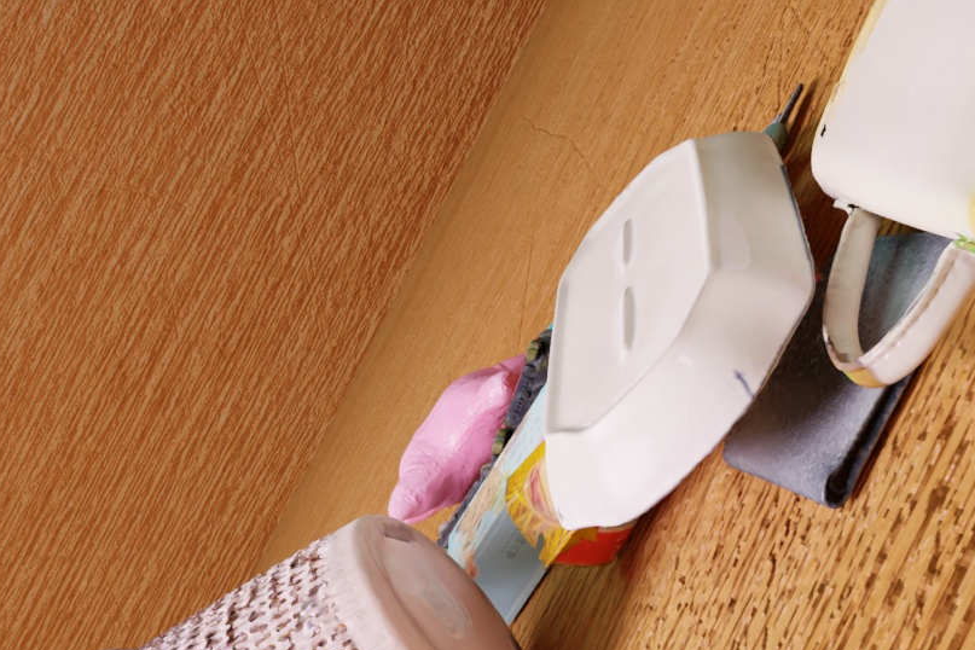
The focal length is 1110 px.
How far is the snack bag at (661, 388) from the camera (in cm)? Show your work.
Edge pixels: (777, 173), (544, 560)
Real span ≈ 23.2 cm
Span in the image = sqrt((777 - 544)^2 + (560 - 173)^2) = 452 px
Depth = focal length * real span / span in the image = 1110 * 23.2 / 452 = 57.0 cm
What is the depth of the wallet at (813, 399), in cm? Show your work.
Edge pixels: (914, 232), (779, 487)
Real span ≈ 12.1 cm
Span in the image = sqrt((914 - 779)^2 + (487 - 232)^2) = 289 px
Depth = focal length * real span / span in the image = 1110 * 12.1 / 289 = 46.5 cm
